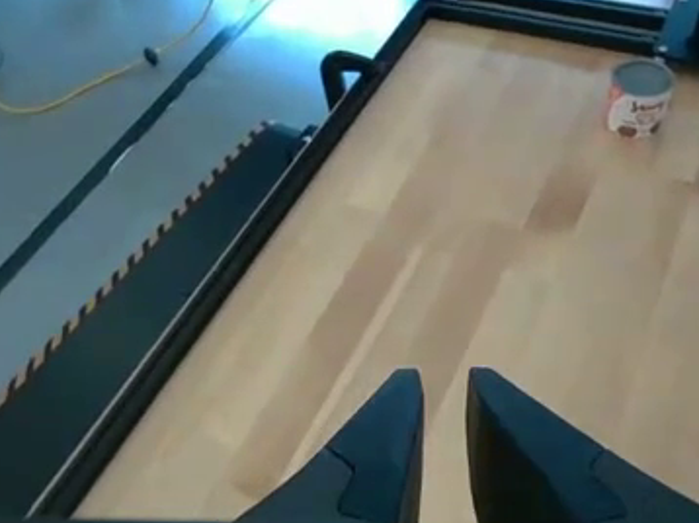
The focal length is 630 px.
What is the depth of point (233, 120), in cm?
216.3
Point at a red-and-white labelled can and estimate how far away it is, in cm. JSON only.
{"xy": [641, 86], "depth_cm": 66.2}
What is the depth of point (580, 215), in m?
0.644
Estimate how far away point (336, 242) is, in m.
0.662
